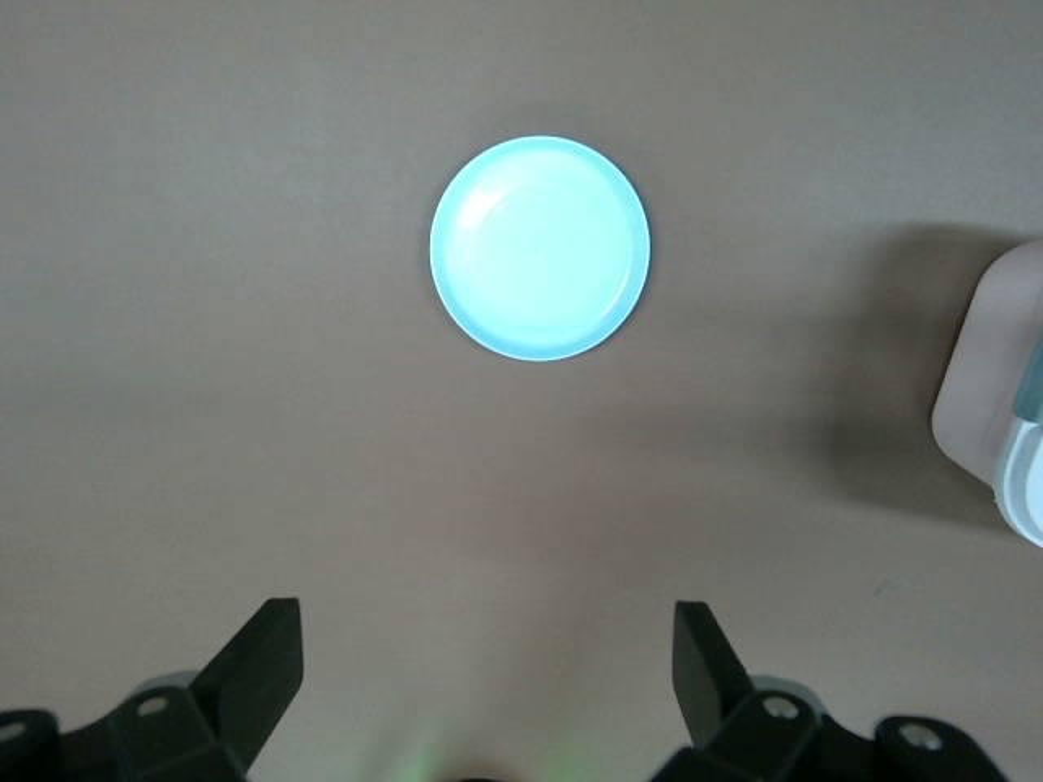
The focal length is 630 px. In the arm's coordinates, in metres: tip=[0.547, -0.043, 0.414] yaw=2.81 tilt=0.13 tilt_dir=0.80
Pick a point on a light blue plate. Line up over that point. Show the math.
Light blue plate: pixel (541, 245)
Where the gripper would land: (540, 371)
Error right in the image ≈ 0.004 m
Error up in the image ≈ 0.111 m
Image right, in the arm's axes = (cos(yaw), sin(yaw)) = (cos(2.81), sin(2.81)) = (-0.946, 0.326)
Image up, in the arm's axes = (-sin(yaw), cos(yaw)) = (-0.326, -0.946)
Move = error right · image right + error up · image up = 0.004 · (-0.946, 0.326) + 0.111 · (-0.326, -0.946) = (-0.040, -0.104) m
New position = tip + move = (0.547, -0.043) + (-0.040, -0.104) = (0.507, -0.147) m
Length of the move = √((-0.040)² + (-0.104)²) = 0.111 m
Lined up already (within 0.02 m)? 0.111 ≥ 0.02, so no
